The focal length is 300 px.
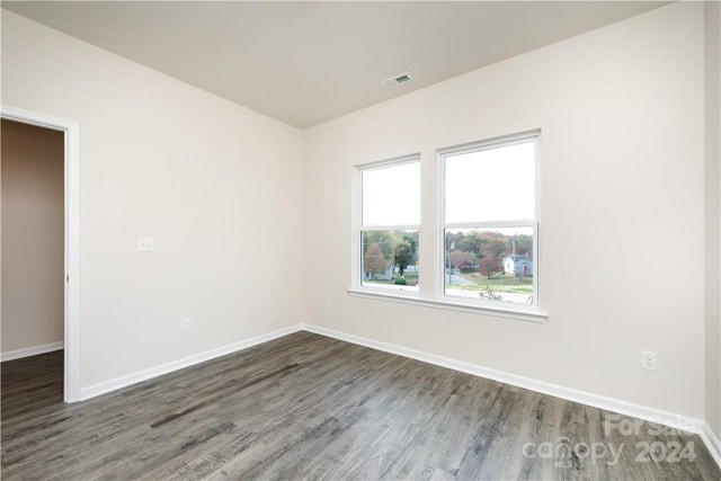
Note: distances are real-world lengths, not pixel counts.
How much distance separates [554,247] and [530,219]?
324mm

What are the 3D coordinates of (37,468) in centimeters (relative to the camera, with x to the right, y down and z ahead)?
(-177, 125, 165)

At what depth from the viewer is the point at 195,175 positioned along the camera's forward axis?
10.2 feet

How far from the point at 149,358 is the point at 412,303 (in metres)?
2.58

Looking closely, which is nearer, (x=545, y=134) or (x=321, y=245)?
(x=545, y=134)

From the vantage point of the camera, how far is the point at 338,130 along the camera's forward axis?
3.85 meters

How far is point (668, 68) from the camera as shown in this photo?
6.64ft

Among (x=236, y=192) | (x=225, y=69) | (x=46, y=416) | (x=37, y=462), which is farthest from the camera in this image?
(x=236, y=192)

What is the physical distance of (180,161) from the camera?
298 centimetres

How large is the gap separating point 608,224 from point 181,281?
374 cm

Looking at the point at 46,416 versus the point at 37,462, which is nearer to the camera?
the point at 37,462

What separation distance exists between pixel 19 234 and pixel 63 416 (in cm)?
236

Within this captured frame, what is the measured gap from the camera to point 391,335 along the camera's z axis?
3367mm

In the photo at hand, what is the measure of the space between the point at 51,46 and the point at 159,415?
2.85m

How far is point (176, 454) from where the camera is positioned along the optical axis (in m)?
1.76

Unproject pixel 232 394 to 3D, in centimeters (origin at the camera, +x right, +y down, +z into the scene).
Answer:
(-105, 126, 245)

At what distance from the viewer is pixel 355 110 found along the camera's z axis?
366cm

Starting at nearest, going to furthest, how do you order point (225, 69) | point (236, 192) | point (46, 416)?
point (46, 416) → point (225, 69) → point (236, 192)

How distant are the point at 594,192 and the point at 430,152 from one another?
1431mm

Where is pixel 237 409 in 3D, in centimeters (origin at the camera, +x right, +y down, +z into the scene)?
(-92, 126, 224)

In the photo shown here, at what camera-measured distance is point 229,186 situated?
3.38 metres

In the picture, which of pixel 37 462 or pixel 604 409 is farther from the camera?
pixel 604 409

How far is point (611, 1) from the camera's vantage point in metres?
2.01
